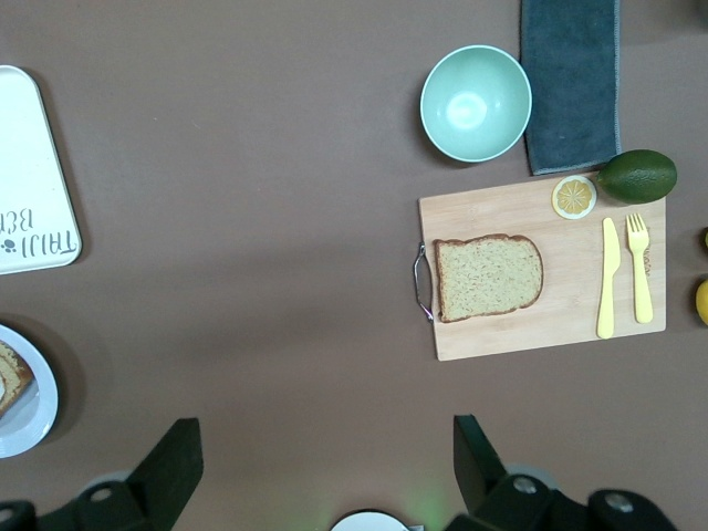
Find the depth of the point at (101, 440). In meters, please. Around 0.665 m.
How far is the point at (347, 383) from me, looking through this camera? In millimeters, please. Around 639 mm.
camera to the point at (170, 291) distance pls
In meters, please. About 0.613 m.
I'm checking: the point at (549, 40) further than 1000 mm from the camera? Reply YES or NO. NO
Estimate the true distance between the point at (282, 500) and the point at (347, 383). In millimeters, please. They're about 232 mm apart.
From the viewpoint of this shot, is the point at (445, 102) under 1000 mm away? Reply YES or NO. YES
